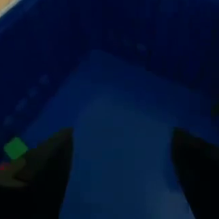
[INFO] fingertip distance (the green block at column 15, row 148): 12 in
